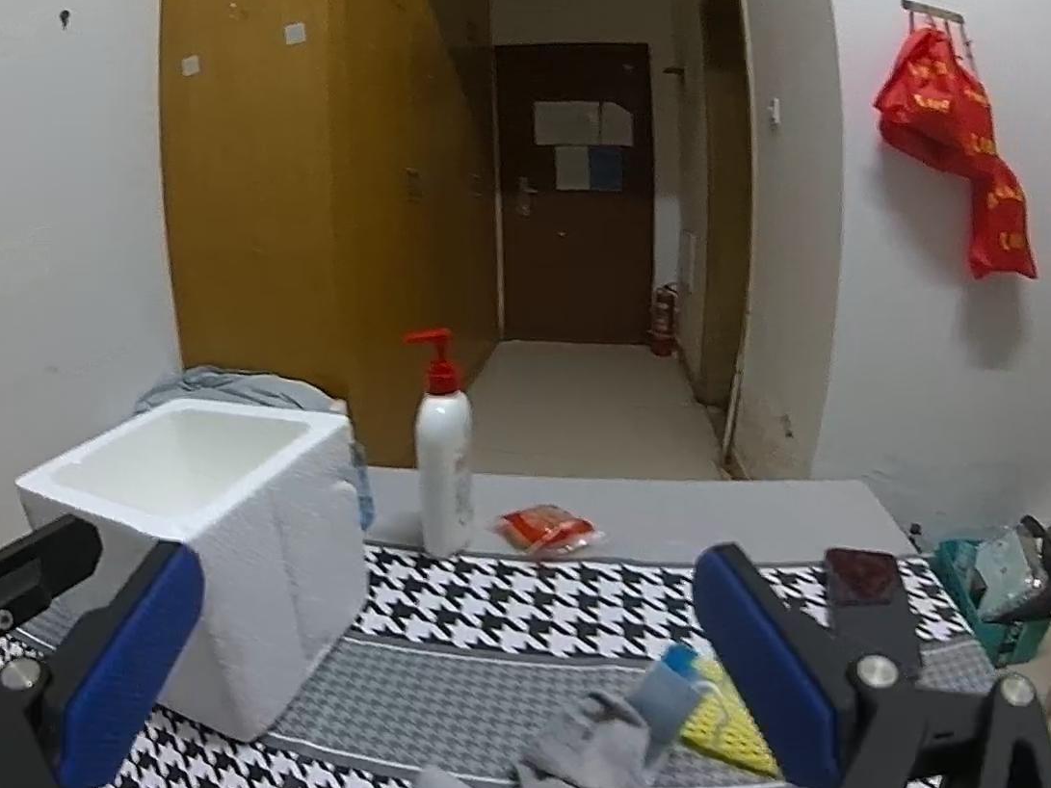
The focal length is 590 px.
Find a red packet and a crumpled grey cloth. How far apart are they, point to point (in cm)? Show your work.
Red packet: at (547, 528), depth ≈ 51.0 cm
Crumpled grey cloth: at (586, 767), depth ≈ 26.2 cm
Difference in the image plane ≈ 7.7 cm
Depth difference = 51.0 − 26.2 = 24.8 cm
Straight-line distance = √(difference in the image plane² + depth difference²) = √(7.7² + 24.8²) = 26.0 cm
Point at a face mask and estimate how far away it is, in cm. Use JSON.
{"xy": [668, 695], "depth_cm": 26.2}
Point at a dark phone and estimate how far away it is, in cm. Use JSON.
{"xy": [862, 574], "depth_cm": 39.5}
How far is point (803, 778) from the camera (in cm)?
5.9
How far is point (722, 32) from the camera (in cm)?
222.4
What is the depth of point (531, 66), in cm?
354.8
